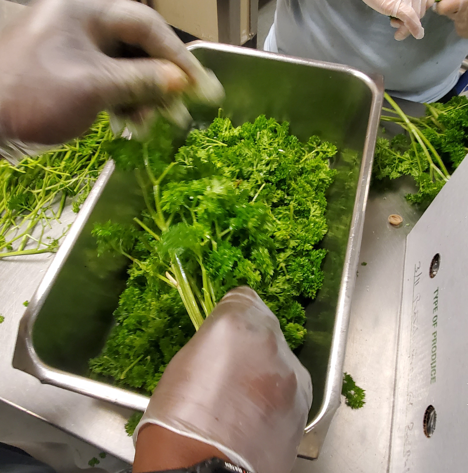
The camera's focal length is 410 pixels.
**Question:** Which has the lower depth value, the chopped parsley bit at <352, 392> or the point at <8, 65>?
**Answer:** The point at <8, 65>.

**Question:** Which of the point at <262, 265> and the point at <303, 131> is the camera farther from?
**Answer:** The point at <303, 131>.

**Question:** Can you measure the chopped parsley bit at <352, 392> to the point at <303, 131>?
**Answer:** 35.6 cm.

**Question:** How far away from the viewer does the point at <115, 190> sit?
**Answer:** 46.7 cm.

